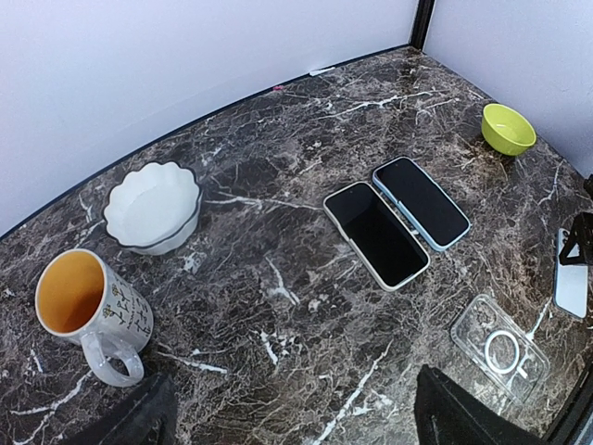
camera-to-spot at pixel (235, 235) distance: 41 centimeters
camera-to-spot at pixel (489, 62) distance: 60 centimeters
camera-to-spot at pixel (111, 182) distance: 46 centimeters
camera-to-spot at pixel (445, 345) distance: 32 centimeters
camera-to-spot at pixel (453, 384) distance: 7 centimeters
